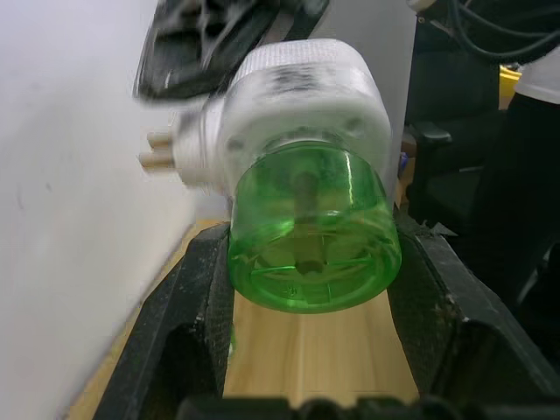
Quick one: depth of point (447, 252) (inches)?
roughly 2.8 inches
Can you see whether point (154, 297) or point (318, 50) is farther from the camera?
point (318, 50)
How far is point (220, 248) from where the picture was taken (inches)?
roughly 3.1 inches
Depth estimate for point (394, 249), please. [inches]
roughly 2.8 inches
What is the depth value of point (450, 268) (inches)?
roughly 2.7 inches
